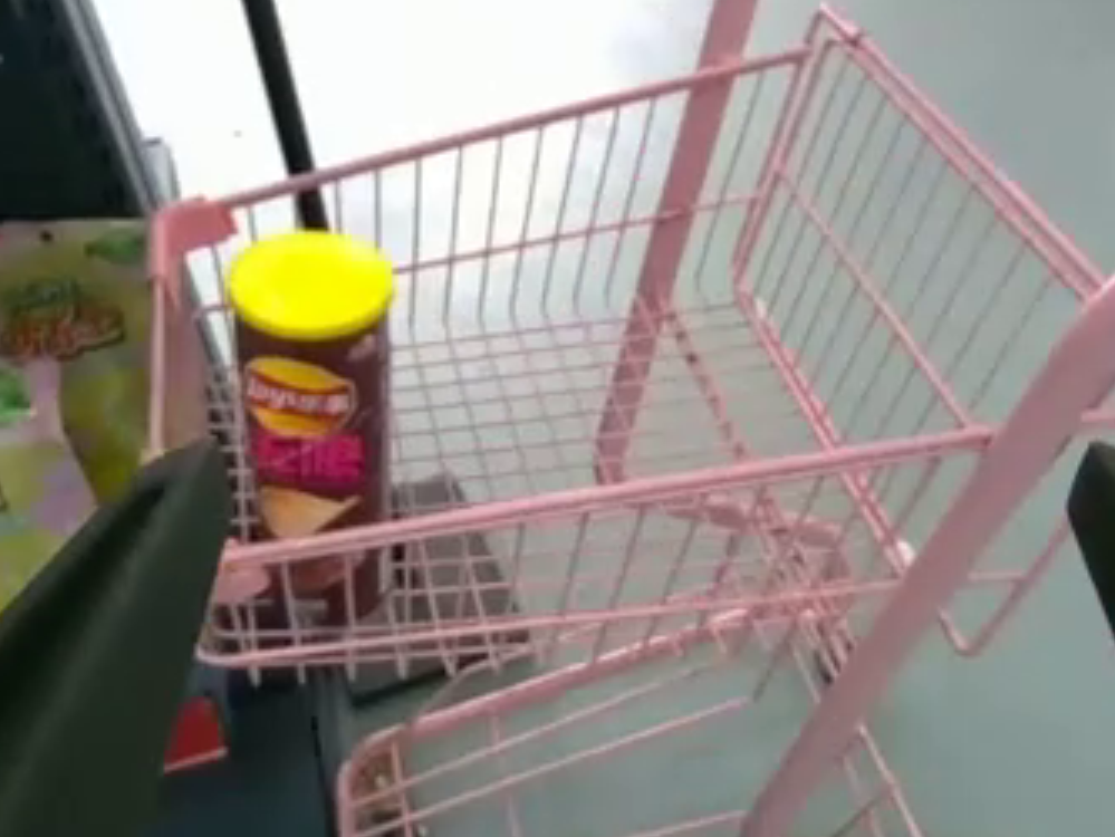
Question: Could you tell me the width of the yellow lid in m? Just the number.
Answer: 0.066

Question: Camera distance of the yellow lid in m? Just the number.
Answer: 0.467

